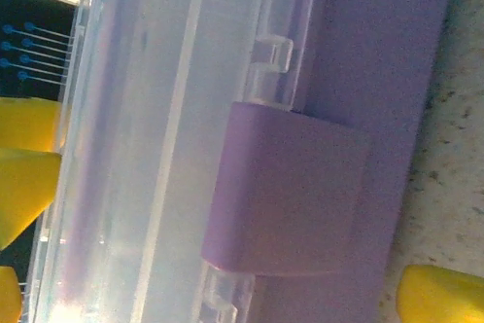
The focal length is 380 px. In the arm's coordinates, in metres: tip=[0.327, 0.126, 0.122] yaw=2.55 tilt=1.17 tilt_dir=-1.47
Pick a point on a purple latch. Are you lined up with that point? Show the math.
Purple latch: pixel (288, 189)
Spot straight below the gripper: (265, 283)
Gap right in the image ≈ 0.010 m
Gap up in the image ≈ 0.025 m
Image right, in the arm's axes = (cos(yaw), sin(yaw)) = (cos(2.55), sin(2.55)) = (-0.830, 0.558)
Image up, in the arm's axes = (-sin(yaw), cos(yaw)) = (-0.558, -0.830)
Move = gap right × image right + gap up × image up = 0.010 × (-0.830, 0.558) + 0.025 × (-0.558, -0.830) = (-0.022, -0.015) m
New position = tip + move = (0.327, 0.126) + (-0.022, -0.015) = (0.305, 0.111) m
Distance to move = √((-0.022)² + (-0.015)²) = 0.027 m
Lined up (within 0.02 m)? 0.027 ≥ 0.02, so no
